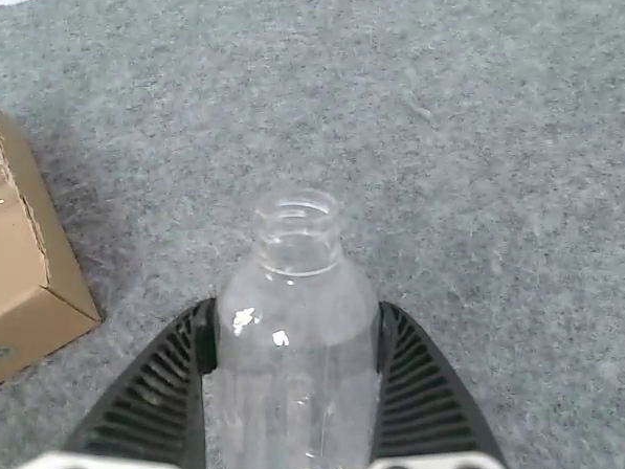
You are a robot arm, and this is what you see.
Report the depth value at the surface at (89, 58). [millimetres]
365 millimetres.
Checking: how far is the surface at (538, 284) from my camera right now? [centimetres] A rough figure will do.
25 centimetres.
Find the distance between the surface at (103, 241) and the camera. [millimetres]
285 millimetres.
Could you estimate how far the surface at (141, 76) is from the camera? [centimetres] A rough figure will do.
35 centimetres.
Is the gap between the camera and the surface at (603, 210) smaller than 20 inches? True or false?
True.
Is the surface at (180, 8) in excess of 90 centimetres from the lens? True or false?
False.
